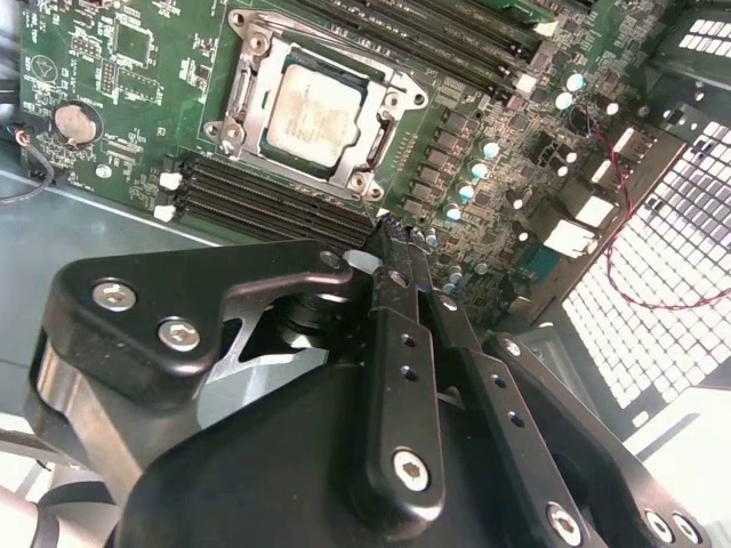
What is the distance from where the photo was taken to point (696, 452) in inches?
6.59

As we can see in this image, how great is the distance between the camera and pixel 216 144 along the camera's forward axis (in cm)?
24.3

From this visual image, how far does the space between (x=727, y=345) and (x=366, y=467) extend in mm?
164

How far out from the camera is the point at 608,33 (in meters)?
0.212

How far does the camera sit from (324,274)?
10.4 centimetres

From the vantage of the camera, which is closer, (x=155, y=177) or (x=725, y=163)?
(x=725, y=163)

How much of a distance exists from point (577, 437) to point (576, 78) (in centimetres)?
18.6

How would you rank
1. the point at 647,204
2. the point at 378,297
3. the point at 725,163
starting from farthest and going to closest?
the point at 647,204 > the point at 725,163 > the point at 378,297

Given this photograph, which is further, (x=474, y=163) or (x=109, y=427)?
(x=474, y=163)

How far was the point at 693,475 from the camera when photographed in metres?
0.172

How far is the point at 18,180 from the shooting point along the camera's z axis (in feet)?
0.805

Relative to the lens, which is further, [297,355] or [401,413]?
[297,355]

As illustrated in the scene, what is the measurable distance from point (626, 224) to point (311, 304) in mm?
191

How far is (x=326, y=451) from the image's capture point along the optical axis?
2.66 inches

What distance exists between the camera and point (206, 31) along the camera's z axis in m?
0.213

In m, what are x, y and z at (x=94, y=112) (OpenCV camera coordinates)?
(-0.140, -0.083, 0.234)

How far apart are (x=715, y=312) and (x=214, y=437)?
0.187 meters

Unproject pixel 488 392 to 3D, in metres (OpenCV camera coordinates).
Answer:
(0.024, 0.023, 0.086)

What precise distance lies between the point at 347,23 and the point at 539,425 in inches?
7.54

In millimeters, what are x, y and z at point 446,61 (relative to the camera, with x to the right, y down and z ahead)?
(40, -102, 218)

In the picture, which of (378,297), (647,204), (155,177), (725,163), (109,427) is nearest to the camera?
(109,427)

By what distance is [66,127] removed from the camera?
0.764ft

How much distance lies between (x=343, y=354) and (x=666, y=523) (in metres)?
0.068
